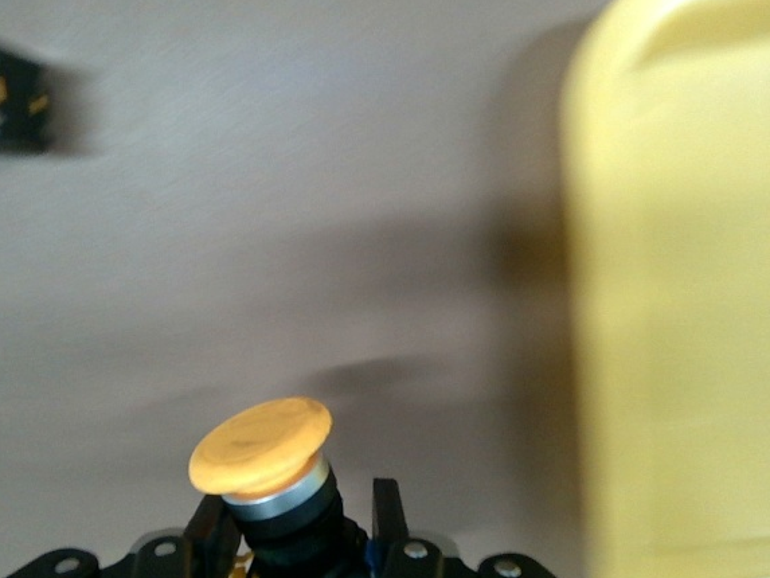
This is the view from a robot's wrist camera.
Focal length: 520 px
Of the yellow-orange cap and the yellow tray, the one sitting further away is the yellow tray.
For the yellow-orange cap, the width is 3.9 cm.
